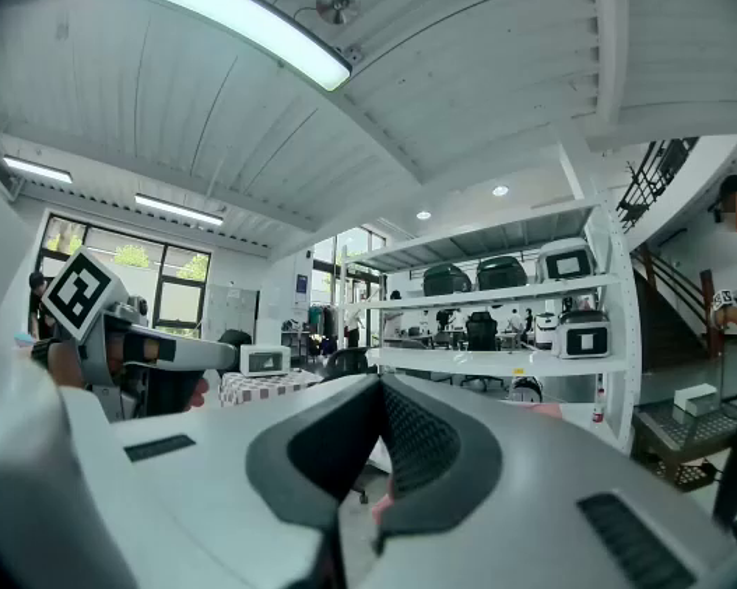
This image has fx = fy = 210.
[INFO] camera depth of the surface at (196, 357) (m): 0.161
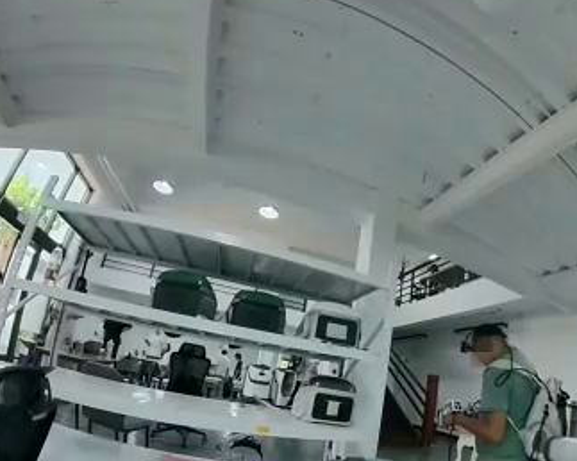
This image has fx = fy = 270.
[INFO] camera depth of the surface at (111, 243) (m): 1.686
